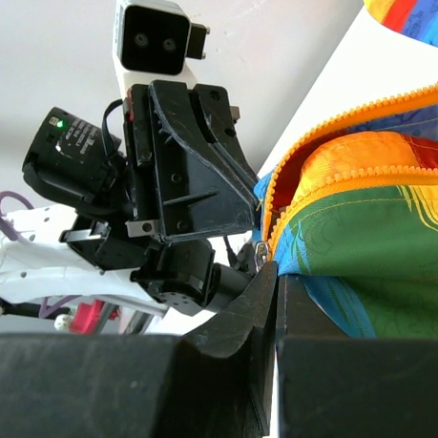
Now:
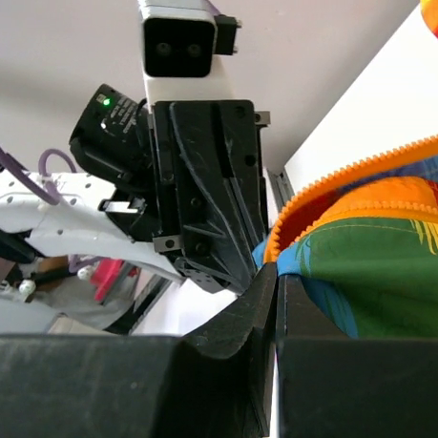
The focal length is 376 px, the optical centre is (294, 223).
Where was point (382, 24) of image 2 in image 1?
[332, 25]
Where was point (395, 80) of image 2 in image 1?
[353, 72]
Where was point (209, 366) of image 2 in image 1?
on the gripper
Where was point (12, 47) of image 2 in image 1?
out of view
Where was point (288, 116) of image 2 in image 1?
[253, 127]
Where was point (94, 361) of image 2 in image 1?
on the gripper
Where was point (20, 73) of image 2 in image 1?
out of view
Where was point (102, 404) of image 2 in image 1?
on the gripper
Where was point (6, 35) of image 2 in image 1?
out of view
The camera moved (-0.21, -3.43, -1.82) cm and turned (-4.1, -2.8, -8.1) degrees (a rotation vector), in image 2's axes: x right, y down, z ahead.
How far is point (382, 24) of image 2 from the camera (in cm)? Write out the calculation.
Match in image 1: (332, 25)
Lens distortion: small
With the camera's turn undone = (332, 25) rotated by (4.1, 2.8, 8.1) degrees = (384, -3)
Disparity in y = -3 - 24 = -27 px
Pixels from centre = -3 - 223 = -226 px
Depth = (focal length * move down - pixels from centre * move ahead) / disparity = (376 * (-3.43) - (-226) * (-1.82)) / (-27) = (-1289.68 - 411.32) / (-27) = -1701 / (-27) = 63.0 cm
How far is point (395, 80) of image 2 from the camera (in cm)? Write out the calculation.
Match in image 1: (353, 72)
Lens distortion: small
With the camera's turn undone = (353, 72) rotated by (4.1, 2.8, 8.1) degrees = (398, 50)
Disparity in y = 50 - 80 = -30 px
Pixels from centre = 50 - 223 = -173 px
Depth = (focal length * move down - pixels from centre * move ahead) / disparity = (376 * (-3.43) - (-173) * (-1.82)) / (-30) = (-1289.68 - 314.86) / (-30) = -1604.54 / (-30) = 53.5 cm
